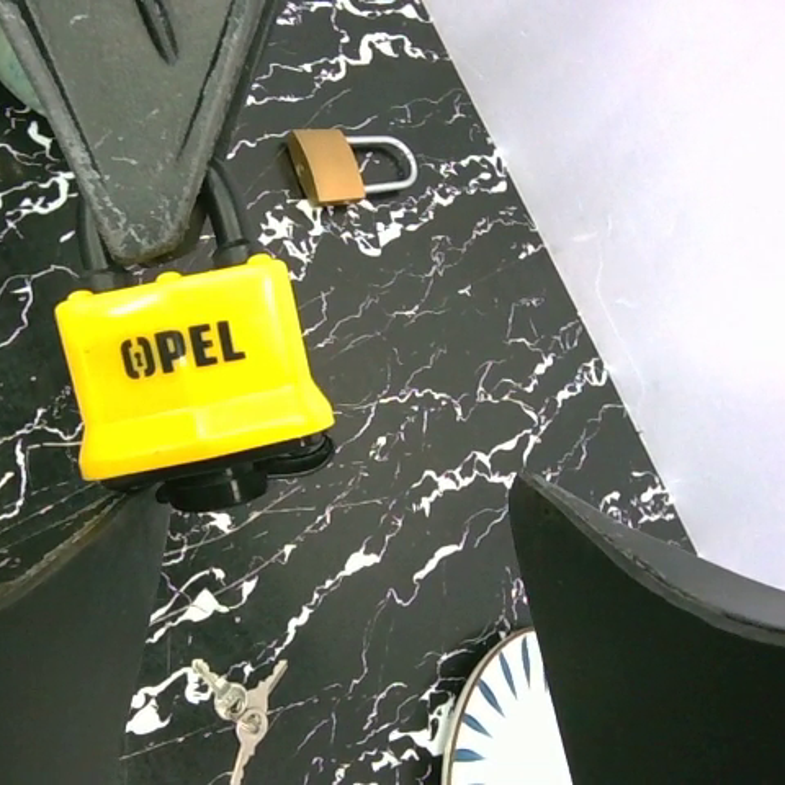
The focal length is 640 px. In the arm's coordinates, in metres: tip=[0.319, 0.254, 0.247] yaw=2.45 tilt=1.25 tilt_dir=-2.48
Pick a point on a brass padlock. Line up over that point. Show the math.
Brass padlock: pixel (319, 151)
Spot straight below the gripper: (102, 553)
Gap right in the picture ≈ 0.113 m
Gap up in the picture ≈ 0.285 m
Picture right, in the arm's axes = (cos(yaw), sin(yaw)) = (cos(2.45), sin(2.45)) = (-0.770, 0.638)
Picture up, in the arm's axes = (-sin(yaw), cos(yaw)) = (-0.638, -0.770)
Move = gap right × picture right + gap up × picture up = 0.113 × (-0.770, 0.638) + 0.285 × (-0.638, -0.770) = (-0.269, -0.147) m
New position = tip + move = (0.319, 0.254) + (-0.269, -0.147) = (0.050, 0.107) m
Distance to move = √((-0.269)² + (-0.147)²) = 0.307 m
Already lined up (within 0.02 m)? 0.307 ≥ 0.02, so no
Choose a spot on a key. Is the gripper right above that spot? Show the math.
Key: pixel (251, 728)
Spot straight below the gripper: (102, 553)
Gap right in the picture ≈ 0.091 m
Gap up in the picture ≈ -0.092 m
Picture right, in the arm's axes = (cos(yaw), sin(yaw)) = (cos(2.45), sin(2.45)) = (-0.770, 0.638)
Picture up, in the arm's axes = (-sin(yaw), cos(yaw)) = (-0.638, -0.770)
Move = gap right × picture right + gap up × picture up = 0.091 × (-0.770, 0.638) + (-0.092) × (-0.638, -0.770) = (-0.011, 0.129) m
New position = tip + move = (0.319, 0.254) + (-0.011, 0.129) = (0.308, 0.383) m
Distance to move = √((-0.011)² + 0.129²) = 0.129 m
Lined up (within 0.02 m)? 0.129 ≥ 0.02, so no
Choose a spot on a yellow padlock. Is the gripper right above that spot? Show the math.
Yellow padlock: pixel (197, 391)
Spot straight below the gripper: (102, 553)
Gap right in the picture ≈ -0.041 m, after correcting for the viewing angle (in raw pixels, the point is right of the landing spot)
Gap up in the picture ≈ 0.010 m
Picture right, in the arm's axes = (cos(yaw), sin(yaw)) = (cos(2.45), sin(2.45)) = (-0.770, 0.638)
Picture up, in the arm's axes = (-sin(yaw), cos(yaw)) = (-0.638, -0.770)
Move = gap right × picture right + gap up × picture up = -0.041 × (-0.770, 0.638) + 0.010 × (-0.638, -0.770) = (0.025, -0.034) m
New position = tip + move = (0.319, 0.254) + (0.025, -0.034) = (0.344, 0.220) m
Distance to move = √(0.025² + (-0.034)²) = 0.042 m
Lined up (within 0.02 m)? 0.042 ≥ 0.02, so no
